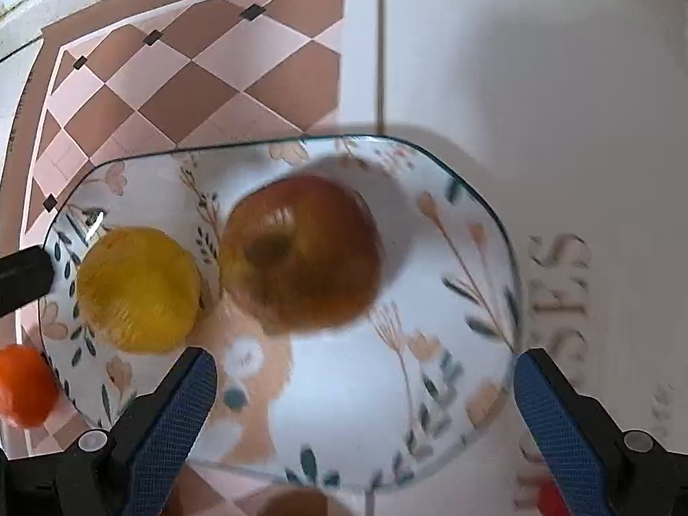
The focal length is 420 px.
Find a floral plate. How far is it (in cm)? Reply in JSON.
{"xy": [475, 322], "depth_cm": 17.5}
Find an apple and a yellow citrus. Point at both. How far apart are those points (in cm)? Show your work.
Apple: pixel (302, 249), depth: about 14.4 cm
Yellow citrus: pixel (140, 288), depth: about 16.5 cm
Gap across the image: about 7.8 cm
Depth gap = 16.5 - 14.4 = 2.1 cm
Distance = sqrt(gap across the image^2 + depth gap^2) = sqrt(7.8^2 + 2.1^2) = 8.1 cm
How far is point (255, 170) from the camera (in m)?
0.200
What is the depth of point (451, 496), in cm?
18.1
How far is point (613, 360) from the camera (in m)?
0.175
